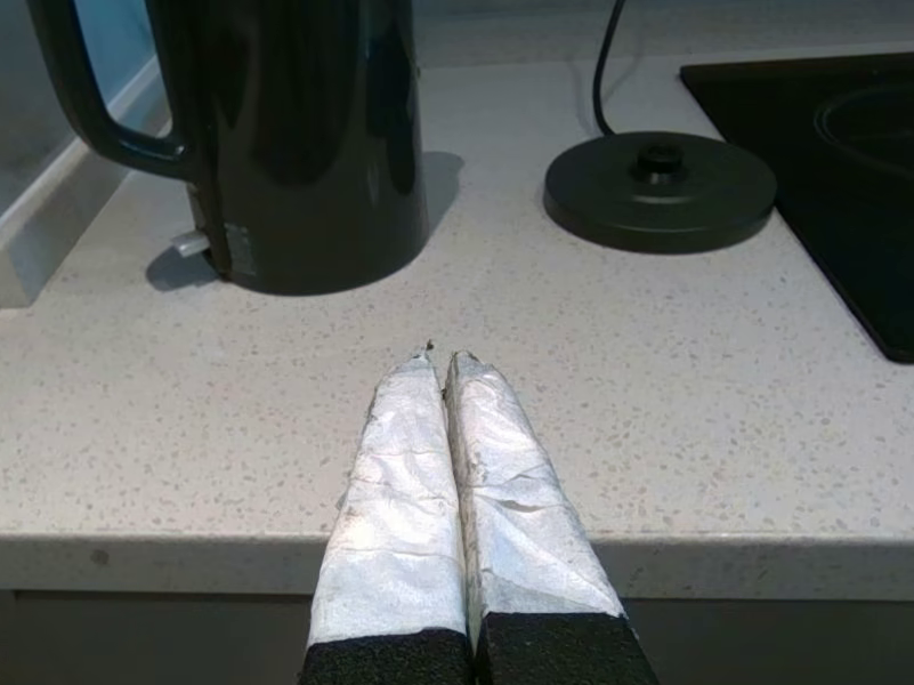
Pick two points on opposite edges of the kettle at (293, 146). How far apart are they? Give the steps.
Real span ≈ 16.7 cm
Edges: (90, 146), (420, 146)
Span in the image = 420 − 90 = 330 px
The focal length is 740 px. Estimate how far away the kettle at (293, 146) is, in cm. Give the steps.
Depth = focal length × real span / span in the image = 740 × 16.7 / 330 = 37.4 cm
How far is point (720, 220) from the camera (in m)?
0.420
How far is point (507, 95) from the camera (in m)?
0.640
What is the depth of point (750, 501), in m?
0.287
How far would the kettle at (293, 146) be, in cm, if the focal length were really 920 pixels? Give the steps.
Depth = focal length × real span / span in the image = 920 × 16.7 / 330 = 46.6 cm
